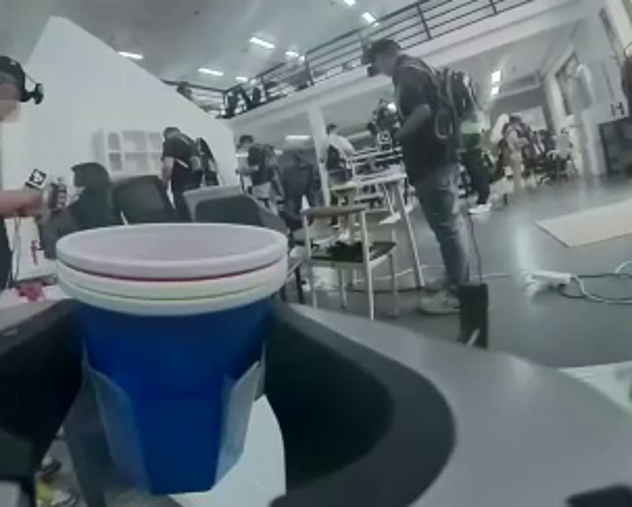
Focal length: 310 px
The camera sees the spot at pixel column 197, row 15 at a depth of 588 centimeters.
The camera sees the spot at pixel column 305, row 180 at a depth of 348 centimeters.
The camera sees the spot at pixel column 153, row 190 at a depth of 140 centimeters.
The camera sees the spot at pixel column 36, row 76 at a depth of 213 centimeters.
